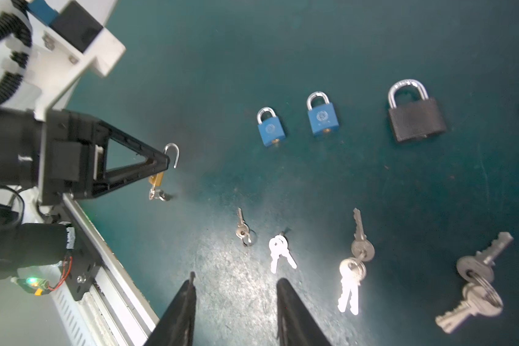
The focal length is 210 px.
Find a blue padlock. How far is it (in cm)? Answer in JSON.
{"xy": [322, 114], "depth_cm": 20.4}
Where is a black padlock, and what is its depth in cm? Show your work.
Location: (416, 118)
Edges: (403, 80), (422, 138)
Apparent size = sqrt((422 - 403)**2 + (138 - 80)**2) = 61 px
Real size ~ 5.3 cm
Depth = focal length * real size / apparent size = 210 * 5.3 / 61 = 18.2 cm
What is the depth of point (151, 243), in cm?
28.4
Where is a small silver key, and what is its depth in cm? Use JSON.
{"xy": [363, 249], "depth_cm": 17.3}
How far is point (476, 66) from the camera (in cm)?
16.6
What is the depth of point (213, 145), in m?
0.270
